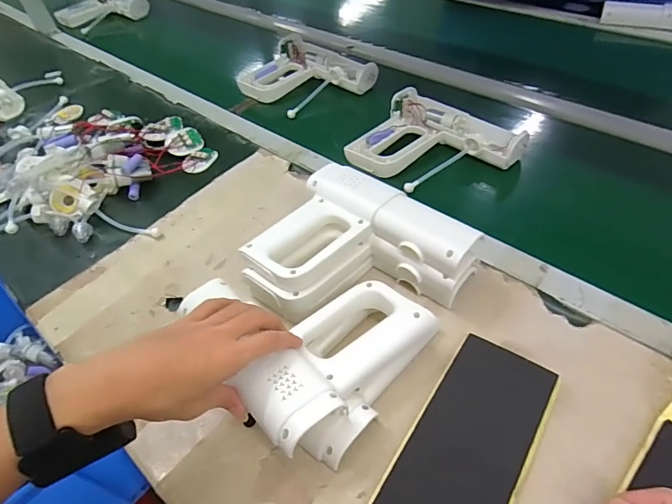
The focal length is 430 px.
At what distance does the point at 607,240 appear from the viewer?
91.7 cm

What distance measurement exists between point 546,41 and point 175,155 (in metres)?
0.897

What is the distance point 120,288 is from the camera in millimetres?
554

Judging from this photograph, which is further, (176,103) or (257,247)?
(176,103)

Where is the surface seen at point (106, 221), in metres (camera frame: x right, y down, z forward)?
(-0.338, -0.045, 0.637)

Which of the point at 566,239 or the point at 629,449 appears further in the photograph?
the point at 566,239

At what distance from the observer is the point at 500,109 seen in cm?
87.4

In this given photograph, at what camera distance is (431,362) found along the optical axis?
1.462 feet

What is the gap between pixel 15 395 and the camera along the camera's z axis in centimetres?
29.0

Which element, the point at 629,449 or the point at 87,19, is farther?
the point at 87,19

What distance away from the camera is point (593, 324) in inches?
18.01

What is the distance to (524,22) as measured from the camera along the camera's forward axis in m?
1.058

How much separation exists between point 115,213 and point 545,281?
1.964ft

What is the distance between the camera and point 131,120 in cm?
73.7

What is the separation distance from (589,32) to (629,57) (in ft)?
0.326

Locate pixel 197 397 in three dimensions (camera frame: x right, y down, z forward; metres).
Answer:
(-0.106, 0.112, 0.331)

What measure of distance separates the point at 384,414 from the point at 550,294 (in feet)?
0.767

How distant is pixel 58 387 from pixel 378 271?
34.4 cm

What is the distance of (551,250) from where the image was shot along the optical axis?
0.972 metres

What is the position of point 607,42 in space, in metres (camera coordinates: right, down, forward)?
(0.577, -0.446, 0.919)

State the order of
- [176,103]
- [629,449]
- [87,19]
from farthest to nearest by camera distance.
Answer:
1. [87,19]
2. [176,103]
3. [629,449]

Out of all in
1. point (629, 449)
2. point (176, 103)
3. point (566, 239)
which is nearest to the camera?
point (629, 449)

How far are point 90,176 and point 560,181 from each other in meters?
0.878
